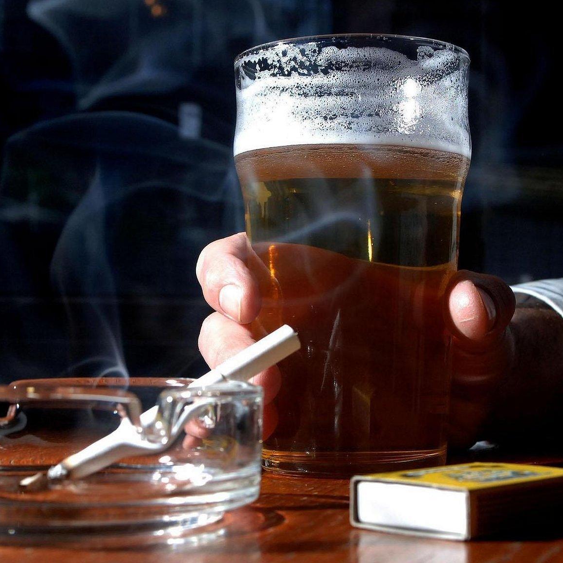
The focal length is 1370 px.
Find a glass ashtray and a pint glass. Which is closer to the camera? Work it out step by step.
Glass ashtray: at (36, 432), depth ≈ 39.7 cm
Pint glass: at (354, 239), depth ≈ 45.0 cm
Compare the depths: 39.7 < 45.0
Answer: glass ashtray
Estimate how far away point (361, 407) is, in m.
0.448
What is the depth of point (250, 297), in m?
0.467
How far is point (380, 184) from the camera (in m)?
0.451
